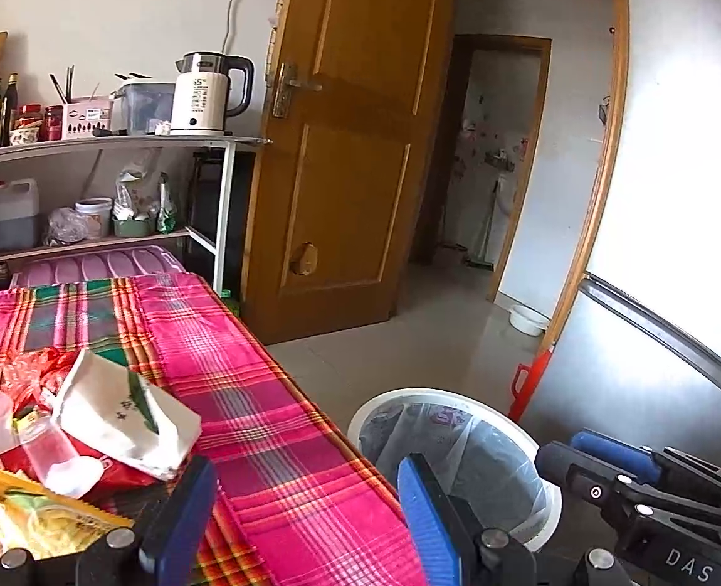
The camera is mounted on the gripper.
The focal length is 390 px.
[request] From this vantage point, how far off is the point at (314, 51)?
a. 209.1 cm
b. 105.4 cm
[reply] b
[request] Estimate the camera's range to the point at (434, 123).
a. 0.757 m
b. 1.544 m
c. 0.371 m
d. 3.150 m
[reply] b
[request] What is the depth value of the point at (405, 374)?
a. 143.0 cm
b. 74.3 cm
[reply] a
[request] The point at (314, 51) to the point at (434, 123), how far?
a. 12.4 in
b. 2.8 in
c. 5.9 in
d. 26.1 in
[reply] d
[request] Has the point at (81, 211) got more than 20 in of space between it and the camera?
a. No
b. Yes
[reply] b
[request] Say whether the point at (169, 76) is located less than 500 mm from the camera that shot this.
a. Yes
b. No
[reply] b
